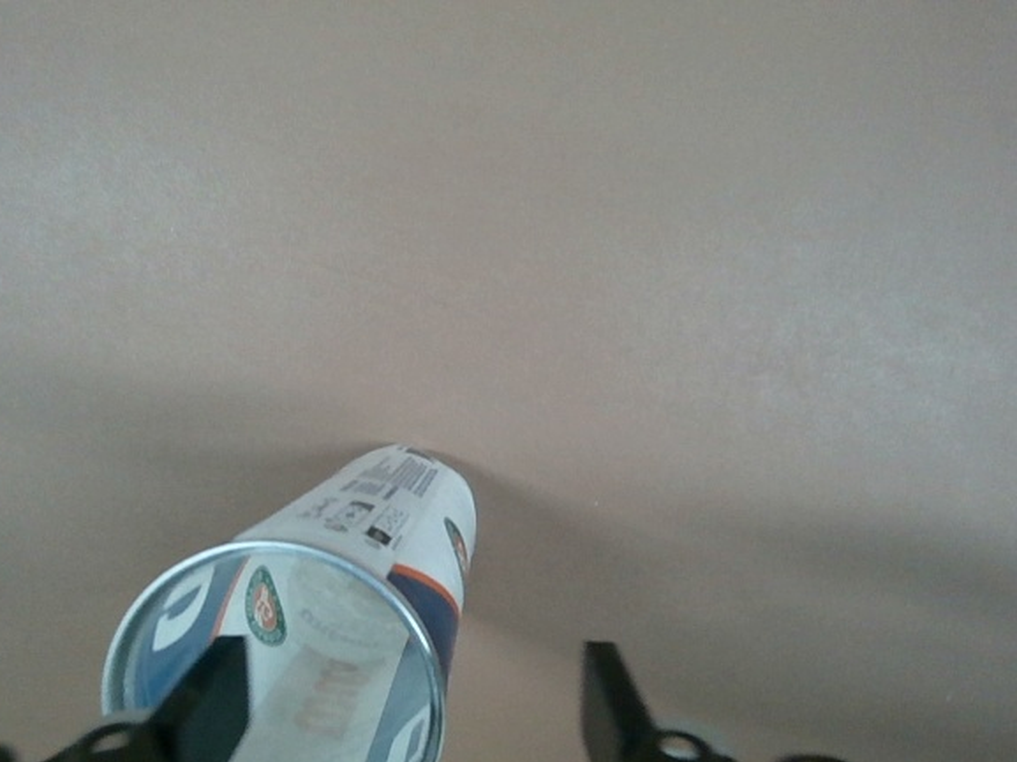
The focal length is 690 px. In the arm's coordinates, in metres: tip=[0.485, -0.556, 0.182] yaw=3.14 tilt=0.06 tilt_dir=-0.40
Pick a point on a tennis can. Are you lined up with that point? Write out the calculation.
Tennis can: pixel (390, 528)
Spot straight below the gripper: (415, 689)
Gap right in the picture: about -0.012 m
Gap up in the picture: about 0.032 m
Picture right, in the arm's axes = (cos(yaw), sin(yaw)) = (cos(3.14), sin(3.14)) = (-1.000, 0.002)
Picture up, in the arm's axes = (-sin(yaw), cos(yaw)) = (-0.002, -1.000)
Move = gap right * picture right + gap up * picture up = -0.012 * (-1.000, 0.002) + 0.032 * (-0.002, -1.000) = (0.012, -0.032) m
Goal = tip + move = (0.485, -0.556) + (0.012, -0.032) = (0.497, -0.588) m
Length of the move = sqrt(0.012^2 + (-0.032)^2) = 0.034 m
Lined up (within 0.02 m)? 0.034 >= 0.02, so no
